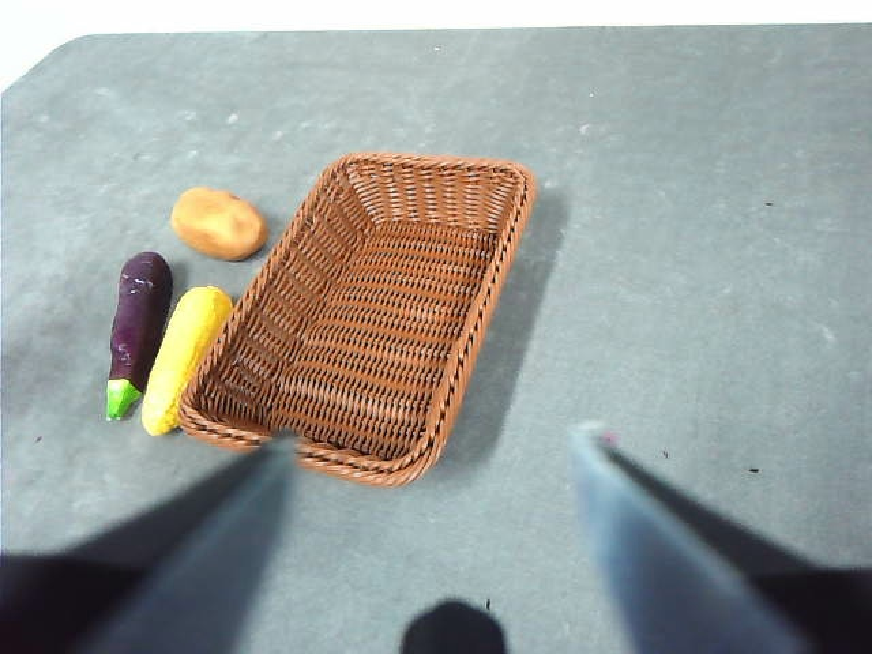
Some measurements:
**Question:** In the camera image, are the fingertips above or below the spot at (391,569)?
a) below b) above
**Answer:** b

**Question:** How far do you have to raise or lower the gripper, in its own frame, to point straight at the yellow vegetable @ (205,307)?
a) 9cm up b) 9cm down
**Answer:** b

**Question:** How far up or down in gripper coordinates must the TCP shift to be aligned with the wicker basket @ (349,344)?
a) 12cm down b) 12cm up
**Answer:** a

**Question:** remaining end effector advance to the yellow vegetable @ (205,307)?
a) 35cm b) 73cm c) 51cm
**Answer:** a

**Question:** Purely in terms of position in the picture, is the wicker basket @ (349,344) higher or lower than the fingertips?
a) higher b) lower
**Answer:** a

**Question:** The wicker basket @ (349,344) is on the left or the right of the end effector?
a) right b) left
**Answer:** b

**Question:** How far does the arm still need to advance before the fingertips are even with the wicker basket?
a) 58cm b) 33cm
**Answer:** b

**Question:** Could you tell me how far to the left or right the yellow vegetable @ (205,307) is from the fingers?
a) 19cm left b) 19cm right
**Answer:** a

